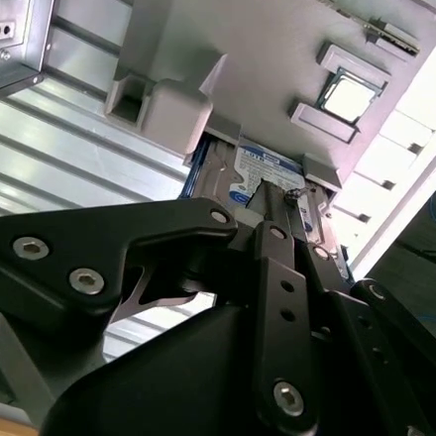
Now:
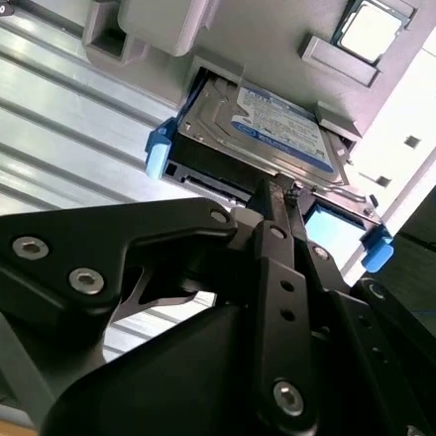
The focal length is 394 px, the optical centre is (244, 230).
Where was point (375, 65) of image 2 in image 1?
[353, 125]
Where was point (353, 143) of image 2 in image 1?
[334, 193]
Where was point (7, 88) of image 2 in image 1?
[34, 139]
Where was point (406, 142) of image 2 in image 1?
[383, 185]
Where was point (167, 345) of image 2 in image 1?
on the gripper
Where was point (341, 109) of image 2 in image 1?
[325, 159]
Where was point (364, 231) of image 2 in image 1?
hidden
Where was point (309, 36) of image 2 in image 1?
[297, 102]
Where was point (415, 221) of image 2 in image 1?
[409, 229]
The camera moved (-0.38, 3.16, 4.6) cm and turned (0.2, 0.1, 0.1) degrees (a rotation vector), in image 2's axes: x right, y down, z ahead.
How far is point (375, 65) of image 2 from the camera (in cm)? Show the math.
Match in image 1: (353, 125)
Lens distortion: small
Corrected for the turn = (353, 125) rotated by (-0.2, -0.1, -0.1) degrees = (352, 126)
Parallax in y = 126 − 65 = 61 px
Pixels from centre = 126 − 230 = -104 px
Depth = (focal length × move down − pixels from centre × move ahead) ÷ parallax = (394 × 3.16 − (-104) × 4.6) ÷ 61 = (1245.04 − (-478.4)) ÷ 61 = 1723.44 ÷ 61 = 28.3 cm
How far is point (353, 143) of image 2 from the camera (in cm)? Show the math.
Match in image 1: (334, 193)
Lens distortion: small
Corrected for the turn = (334, 193) rotated by (-0.2, -0.1, -0.1) degrees = (333, 194)
Parallax in y = 194 − 143 = 51 px
Pixels from centre = 194 − 230 = -36 px
Depth = (focal length × move down − pixels from centre × move ahead) ÷ parallax = (394 × 3.16 − (-36) × 4.6) ÷ 51 = (1245.04 − (-165.6)) ÷ 51 = 1410.64 ÷ 51 = 27.7 cm
